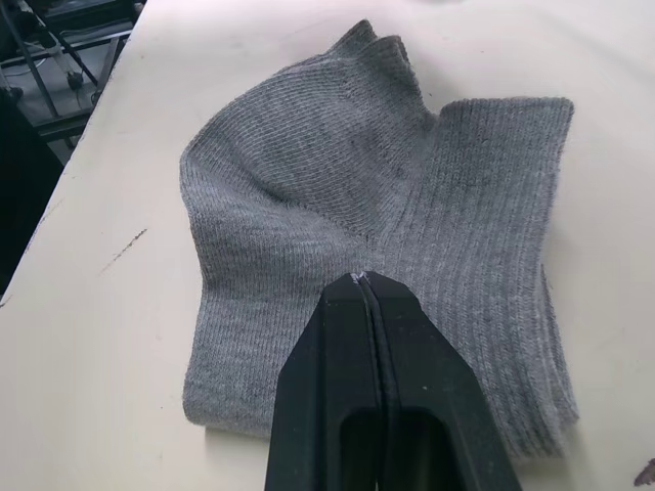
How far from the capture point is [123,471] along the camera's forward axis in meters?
0.088

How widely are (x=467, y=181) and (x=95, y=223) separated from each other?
13.3 centimetres

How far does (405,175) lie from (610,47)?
0.419 feet

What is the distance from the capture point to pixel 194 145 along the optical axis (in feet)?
0.397

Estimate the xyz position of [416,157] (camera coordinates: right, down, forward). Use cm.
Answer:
(3.0, -3.0, 13.6)

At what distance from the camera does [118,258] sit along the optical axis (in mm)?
133

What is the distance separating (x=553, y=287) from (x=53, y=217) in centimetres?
17.4

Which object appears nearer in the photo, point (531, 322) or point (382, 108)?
point (531, 322)

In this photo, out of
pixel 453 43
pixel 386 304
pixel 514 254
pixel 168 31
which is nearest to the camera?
pixel 386 304

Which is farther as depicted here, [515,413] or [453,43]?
[453,43]

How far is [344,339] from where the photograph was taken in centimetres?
6.5

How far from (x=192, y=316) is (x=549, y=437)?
0.089 m

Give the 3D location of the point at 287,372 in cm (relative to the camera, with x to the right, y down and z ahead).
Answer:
(-0.7, 2.2, 6.8)

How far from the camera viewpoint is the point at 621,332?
9.0 centimetres

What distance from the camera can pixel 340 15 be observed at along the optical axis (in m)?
0.245

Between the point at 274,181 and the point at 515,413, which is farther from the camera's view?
the point at 274,181

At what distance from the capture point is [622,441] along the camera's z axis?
0.254ft

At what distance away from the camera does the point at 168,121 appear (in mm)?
191

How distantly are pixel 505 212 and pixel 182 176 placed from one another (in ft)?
0.303

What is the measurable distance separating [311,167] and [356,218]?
2.1 cm

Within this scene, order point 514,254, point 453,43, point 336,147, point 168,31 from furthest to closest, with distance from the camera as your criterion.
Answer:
point 168,31 → point 453,43 → point 336,147 → point 514,254

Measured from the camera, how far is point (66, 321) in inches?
4.71

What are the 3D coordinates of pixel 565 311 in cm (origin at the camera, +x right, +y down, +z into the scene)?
(5.5, 1.6, 9.3)
